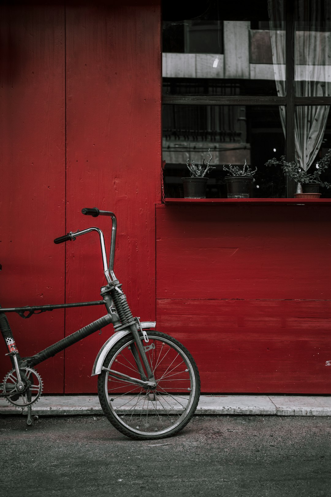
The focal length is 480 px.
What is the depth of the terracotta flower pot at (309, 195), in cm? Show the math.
Endpoints: (294, 196), (320, 196)
Physical size ≈ 25.3 cm
Size in the image = 320 - 294 = 26 px
Distance from the camera = focal length × physical size / size in the image = 480 × 25.3 / 26 = 467.1 cm
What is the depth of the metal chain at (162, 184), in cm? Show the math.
Endpoints: (163, 161), (162, 203)
Physical size ≈ 39.4 cm
Size in the image = √((163 - 162)² + (203 - 161)²) = 42 px
Distance from the camera = focal length × physical size / size in the image = 480 × 39.4 / 42 = 450.3 cm
